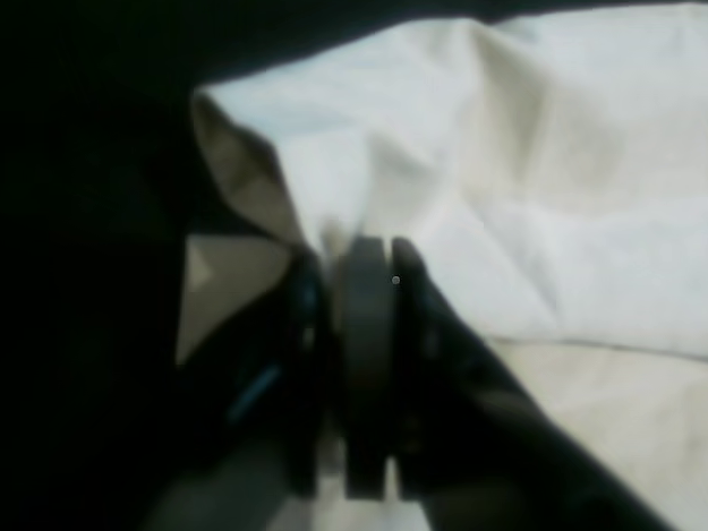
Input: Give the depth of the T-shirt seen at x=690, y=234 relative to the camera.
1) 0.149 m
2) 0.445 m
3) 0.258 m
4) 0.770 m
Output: 1)
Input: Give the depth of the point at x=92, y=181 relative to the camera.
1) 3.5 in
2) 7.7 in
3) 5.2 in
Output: 3)
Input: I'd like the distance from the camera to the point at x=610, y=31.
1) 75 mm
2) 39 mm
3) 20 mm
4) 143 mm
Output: 4)
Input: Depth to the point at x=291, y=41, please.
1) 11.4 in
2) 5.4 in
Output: 2)
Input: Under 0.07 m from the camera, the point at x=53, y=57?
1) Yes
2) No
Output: 2)
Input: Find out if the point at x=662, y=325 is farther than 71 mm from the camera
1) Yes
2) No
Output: 1)
